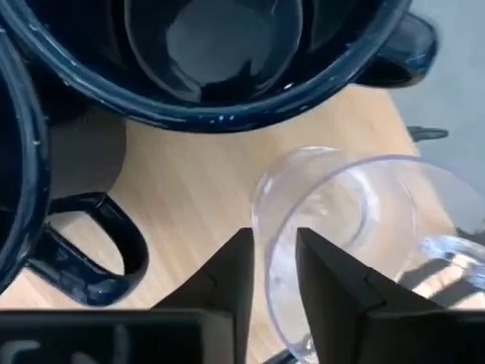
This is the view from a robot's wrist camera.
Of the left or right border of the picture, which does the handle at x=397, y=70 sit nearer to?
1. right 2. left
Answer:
1.
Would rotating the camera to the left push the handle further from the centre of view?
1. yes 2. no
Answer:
1.
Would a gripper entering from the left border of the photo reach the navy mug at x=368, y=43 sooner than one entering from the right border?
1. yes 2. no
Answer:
2.
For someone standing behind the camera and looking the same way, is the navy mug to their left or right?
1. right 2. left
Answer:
1.
